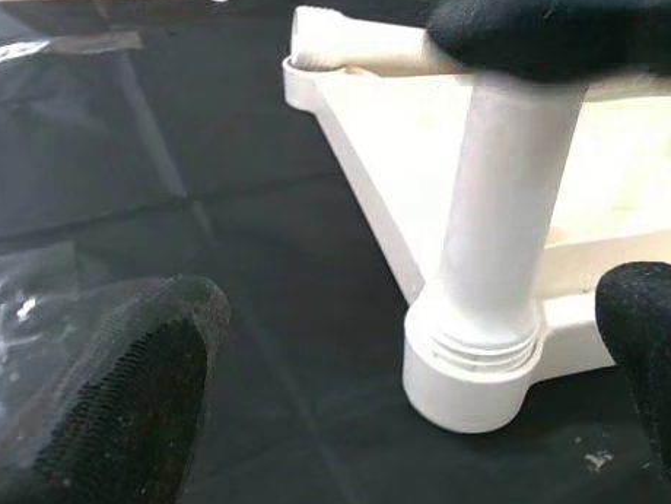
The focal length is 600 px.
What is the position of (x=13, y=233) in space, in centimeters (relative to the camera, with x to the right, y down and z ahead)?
(-18.1, -1.1, 34.6)

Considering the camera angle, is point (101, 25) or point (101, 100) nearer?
point (101, 100)

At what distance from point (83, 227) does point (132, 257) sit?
0.045 m

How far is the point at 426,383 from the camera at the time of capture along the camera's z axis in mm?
232

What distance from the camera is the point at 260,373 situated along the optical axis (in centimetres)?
26.6

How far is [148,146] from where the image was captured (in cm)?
42.9

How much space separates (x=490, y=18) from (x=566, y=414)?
195 millimetres

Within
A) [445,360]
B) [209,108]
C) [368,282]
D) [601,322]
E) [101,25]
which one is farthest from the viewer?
[101,25]

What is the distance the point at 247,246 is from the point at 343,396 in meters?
0.121

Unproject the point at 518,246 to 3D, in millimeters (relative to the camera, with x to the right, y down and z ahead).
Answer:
(61, -2, 194)

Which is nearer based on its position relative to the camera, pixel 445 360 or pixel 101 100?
pixel 445 360

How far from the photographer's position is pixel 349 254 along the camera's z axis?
337 millimetres

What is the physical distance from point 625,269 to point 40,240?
1.064ft

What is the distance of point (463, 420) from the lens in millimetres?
229

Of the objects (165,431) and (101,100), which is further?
(101,100)

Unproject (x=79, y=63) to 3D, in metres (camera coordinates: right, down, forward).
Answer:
(-0.232, -0.172, 0.546)

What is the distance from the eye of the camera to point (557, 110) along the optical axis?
0.551 feet

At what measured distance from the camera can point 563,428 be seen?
0.244 metres

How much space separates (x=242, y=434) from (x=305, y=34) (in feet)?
1.061

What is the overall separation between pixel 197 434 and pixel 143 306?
0.022 m

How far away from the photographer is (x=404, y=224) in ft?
0.971

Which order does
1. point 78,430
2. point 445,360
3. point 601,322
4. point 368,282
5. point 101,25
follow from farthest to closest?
point 101,25, point 368,282, point 445,360, point 601,322, point 78,430

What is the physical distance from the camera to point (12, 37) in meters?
0.596
